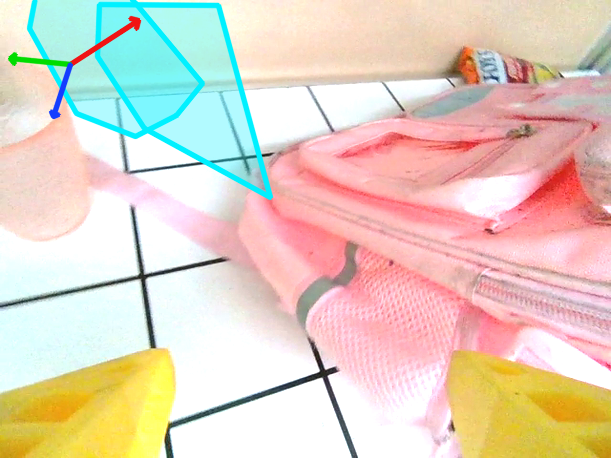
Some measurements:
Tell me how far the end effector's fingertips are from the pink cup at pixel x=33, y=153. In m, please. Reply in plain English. 0.210m, roughly.
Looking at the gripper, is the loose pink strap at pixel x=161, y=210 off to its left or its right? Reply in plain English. Looks like left.
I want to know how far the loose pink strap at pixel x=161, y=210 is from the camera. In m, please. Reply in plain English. Its depth is about 0.297m.
